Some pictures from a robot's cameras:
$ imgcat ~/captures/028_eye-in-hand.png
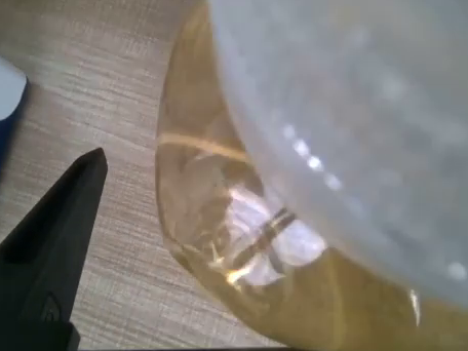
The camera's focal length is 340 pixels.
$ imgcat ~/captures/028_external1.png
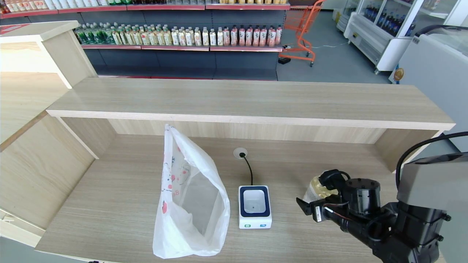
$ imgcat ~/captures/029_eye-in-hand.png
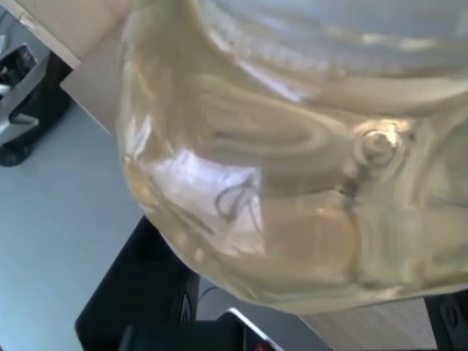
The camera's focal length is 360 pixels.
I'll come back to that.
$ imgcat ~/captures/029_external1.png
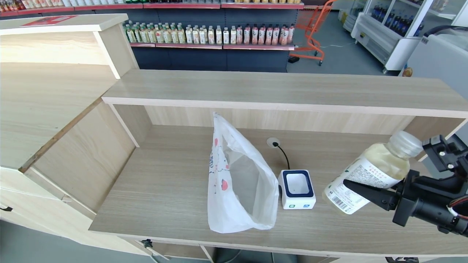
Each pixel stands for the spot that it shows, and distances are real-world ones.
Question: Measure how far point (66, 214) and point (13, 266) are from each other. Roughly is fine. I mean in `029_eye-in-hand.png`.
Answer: around 29 centimeters

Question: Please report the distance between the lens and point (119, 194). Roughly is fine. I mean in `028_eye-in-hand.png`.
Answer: around 18 centimeters

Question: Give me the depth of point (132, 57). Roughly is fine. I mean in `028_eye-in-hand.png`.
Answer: around 19 centimeters

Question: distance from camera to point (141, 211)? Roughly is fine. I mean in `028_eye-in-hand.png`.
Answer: around 18 centimeters

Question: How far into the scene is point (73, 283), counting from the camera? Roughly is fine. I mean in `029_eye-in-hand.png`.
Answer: around 140 centimeters

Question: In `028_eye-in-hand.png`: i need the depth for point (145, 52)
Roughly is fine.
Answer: around 19 centimeters

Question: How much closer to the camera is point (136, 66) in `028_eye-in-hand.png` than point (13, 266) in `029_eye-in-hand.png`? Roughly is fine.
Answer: 136 centimeters

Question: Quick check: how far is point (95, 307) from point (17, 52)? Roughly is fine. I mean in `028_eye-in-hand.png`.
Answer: around 15 centimeters

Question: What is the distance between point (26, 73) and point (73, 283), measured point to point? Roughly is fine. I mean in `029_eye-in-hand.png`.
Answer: around 98 centimeters

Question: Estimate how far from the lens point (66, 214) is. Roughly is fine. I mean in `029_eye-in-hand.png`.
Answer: around 157 centimeters

